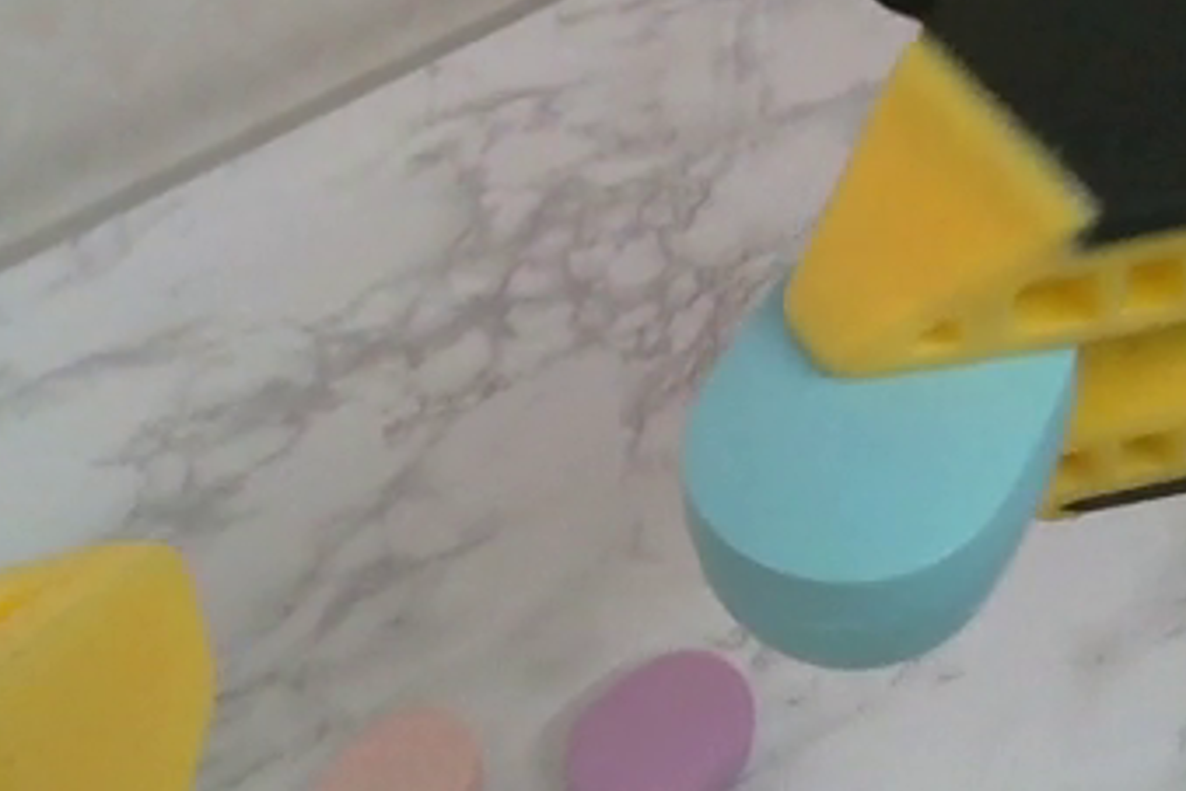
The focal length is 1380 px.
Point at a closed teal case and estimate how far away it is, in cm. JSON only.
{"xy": [855, 509], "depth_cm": 15.2}
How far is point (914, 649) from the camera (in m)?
0.156
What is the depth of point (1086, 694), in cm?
43.8
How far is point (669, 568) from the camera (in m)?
0.470
